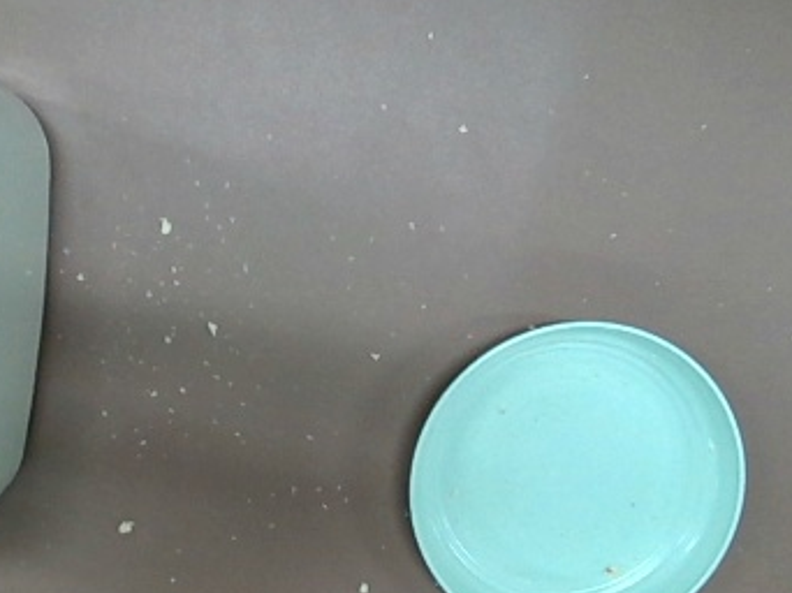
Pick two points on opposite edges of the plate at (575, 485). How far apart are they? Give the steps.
Physical span ≈ 20.0 cm
Edge pixels: (411, 484), (744, 484)
Apparent span = 744 - 411 = 333 px
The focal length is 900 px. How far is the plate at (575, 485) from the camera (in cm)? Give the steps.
Depth = focal length · physical span / apparent span = 900 · 20.0 / 333 = 54.1 cm
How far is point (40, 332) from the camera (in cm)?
53.1
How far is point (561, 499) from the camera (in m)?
0.54
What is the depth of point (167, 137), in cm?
51.9
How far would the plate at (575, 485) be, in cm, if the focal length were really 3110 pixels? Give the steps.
Depth = focal length · physical span / apparent span = 3110 · 20.0 / 333 = 186.8 cm
